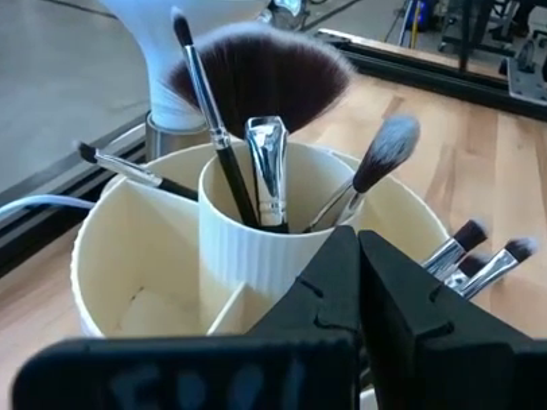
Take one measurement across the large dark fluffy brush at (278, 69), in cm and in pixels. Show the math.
Actual span ≈ 4.4 cm
Opposite edges: (262, 25), (300, 128)
Apparent span = √((300 − 262)² + (128 − 25)²) = 110 px
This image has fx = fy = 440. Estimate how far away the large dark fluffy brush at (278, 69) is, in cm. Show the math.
Depth = focal length × actual span / apparent span = 440 × 4.4 / 110 = 17.6 cm
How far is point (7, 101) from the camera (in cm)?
203.3
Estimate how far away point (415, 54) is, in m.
0.700
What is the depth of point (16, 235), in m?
0.251
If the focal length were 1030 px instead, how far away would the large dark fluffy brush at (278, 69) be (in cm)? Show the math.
Depth = focal length × actual span / apparent span = 1030 × 4.4 / 110 = 41.2 cm
